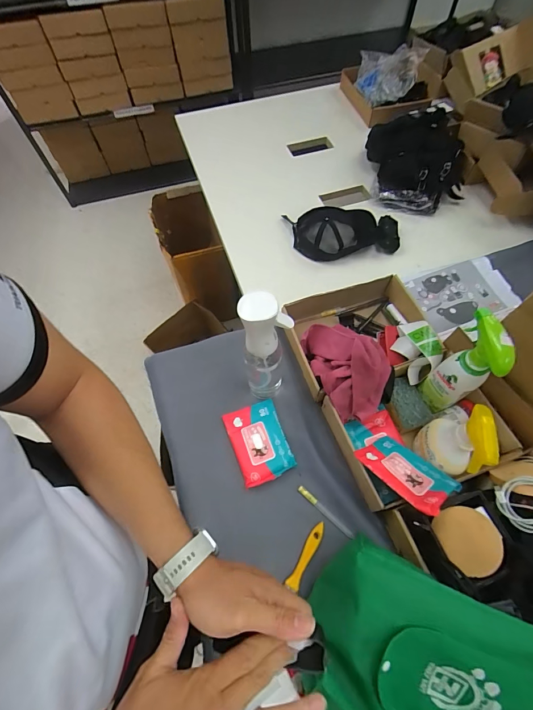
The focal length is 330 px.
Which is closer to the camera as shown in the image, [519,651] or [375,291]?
[519,651]

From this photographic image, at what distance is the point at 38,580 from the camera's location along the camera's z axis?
0.229 metres

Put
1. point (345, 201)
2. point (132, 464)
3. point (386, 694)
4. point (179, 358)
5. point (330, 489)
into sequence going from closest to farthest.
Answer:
point (132, 464)
point (386, 694)
point (330, 489)
point (179, 358)
point (345, 201)

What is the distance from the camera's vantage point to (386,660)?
38.5 cm

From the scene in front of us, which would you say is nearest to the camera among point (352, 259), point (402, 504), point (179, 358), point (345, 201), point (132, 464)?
point (132, 464)

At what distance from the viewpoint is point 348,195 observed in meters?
1.028

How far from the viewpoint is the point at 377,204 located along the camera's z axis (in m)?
0.959

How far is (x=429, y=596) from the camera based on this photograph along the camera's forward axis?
393 mm

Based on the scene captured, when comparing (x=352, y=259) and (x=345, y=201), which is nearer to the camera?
(x=352, y=259)

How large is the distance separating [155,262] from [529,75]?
1.633 metres

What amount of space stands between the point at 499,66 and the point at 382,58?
0.432 meters

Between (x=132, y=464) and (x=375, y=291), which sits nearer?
(x=132, y=464)

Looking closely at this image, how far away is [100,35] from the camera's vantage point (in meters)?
1.406

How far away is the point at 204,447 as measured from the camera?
2.103 feet

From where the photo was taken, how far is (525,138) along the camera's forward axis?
84.3 cm

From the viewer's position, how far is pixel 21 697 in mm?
215

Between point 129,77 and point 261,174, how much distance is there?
3.254 ft

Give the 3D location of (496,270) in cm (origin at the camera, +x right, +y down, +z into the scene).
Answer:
(56.7, -20.8, 80.8)

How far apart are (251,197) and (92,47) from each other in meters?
0.993

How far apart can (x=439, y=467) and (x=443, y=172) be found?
0.819m

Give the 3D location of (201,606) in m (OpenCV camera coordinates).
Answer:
(-0.057, 0.222, 0.289)

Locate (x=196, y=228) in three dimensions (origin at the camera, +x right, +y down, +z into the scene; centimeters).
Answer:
(-31.8, -57.5, 148.7)

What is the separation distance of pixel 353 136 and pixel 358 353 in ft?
2.997
